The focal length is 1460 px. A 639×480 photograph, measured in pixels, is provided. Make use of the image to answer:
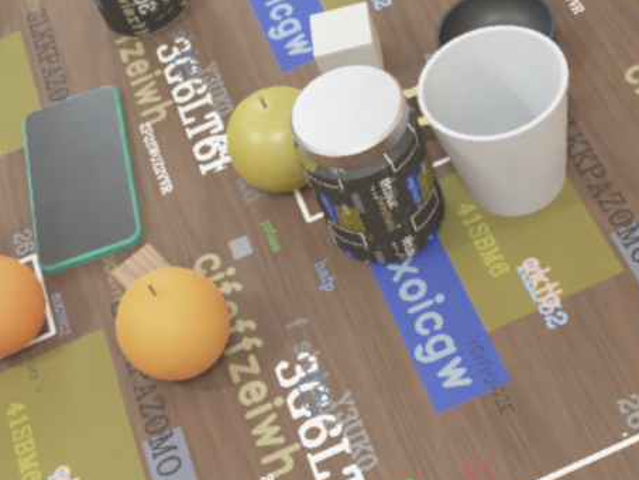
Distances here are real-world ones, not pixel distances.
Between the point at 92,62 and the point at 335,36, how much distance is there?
20.6cm

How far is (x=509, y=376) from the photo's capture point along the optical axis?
82.1cm

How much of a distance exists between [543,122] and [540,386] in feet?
0.484

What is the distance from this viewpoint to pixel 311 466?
2.695 ft

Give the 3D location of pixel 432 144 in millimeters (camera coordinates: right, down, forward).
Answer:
(73, -61, 937)

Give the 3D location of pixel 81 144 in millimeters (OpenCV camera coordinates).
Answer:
(-164, -66, 1010)

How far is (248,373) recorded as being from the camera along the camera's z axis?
870 mm

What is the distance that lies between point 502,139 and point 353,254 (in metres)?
0.132

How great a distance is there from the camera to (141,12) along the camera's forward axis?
3.435 ft

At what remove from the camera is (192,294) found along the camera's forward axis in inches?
33.24

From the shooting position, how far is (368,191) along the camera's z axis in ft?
2.718

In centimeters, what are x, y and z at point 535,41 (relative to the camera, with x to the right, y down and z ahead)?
(12.7, -11.7, 84.9)

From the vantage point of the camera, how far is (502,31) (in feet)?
2.812

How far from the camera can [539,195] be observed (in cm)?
87.0

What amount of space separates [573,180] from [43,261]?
13.60 inches

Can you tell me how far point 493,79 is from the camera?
2.899ft
